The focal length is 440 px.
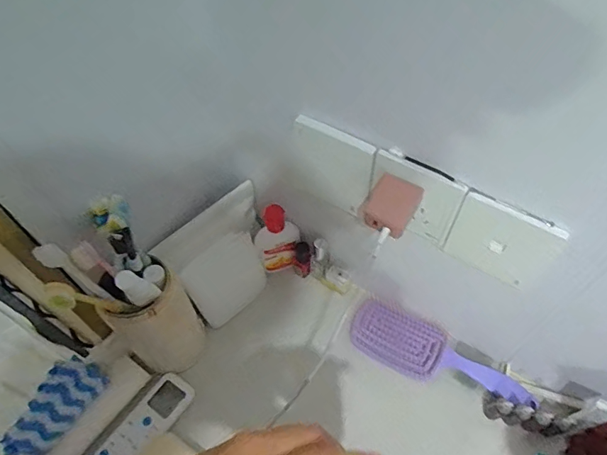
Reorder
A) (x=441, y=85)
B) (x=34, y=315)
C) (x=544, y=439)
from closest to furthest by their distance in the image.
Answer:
1. (x=544, y=439)
2. (x=441, y=85)
3. (x=34, y=315)

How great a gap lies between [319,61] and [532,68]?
343 mm

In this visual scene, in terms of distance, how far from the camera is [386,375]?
529 mm

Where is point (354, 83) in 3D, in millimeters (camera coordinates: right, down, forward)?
(68, -193, 580)

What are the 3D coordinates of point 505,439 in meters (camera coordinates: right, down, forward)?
(0.230, 0.241, 0.482)

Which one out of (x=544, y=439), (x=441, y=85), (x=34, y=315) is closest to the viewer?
(x=544, y=439)

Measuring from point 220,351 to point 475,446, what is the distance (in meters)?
0.32

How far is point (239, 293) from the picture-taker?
1.929ft

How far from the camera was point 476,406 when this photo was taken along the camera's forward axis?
50.0cm

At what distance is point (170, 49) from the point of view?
0.34 m

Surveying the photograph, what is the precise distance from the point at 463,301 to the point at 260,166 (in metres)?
0.30

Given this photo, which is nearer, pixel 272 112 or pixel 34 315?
pixel 272 112

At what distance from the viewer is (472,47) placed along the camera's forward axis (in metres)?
0.61

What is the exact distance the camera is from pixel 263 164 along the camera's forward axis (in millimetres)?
554

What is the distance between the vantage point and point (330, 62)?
54.0 centimetres

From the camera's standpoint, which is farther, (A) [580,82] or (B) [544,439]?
(A) [580,82]

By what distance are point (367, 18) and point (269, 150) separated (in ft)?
0.66

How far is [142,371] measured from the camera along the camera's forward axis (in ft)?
1.75

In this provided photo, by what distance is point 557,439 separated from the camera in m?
0.47

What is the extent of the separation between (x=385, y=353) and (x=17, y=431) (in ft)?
1.29

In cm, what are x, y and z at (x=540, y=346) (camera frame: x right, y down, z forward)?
(28.5, 14.3, 50.7)

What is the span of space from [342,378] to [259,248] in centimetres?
19.4

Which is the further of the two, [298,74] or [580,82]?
[580,82]
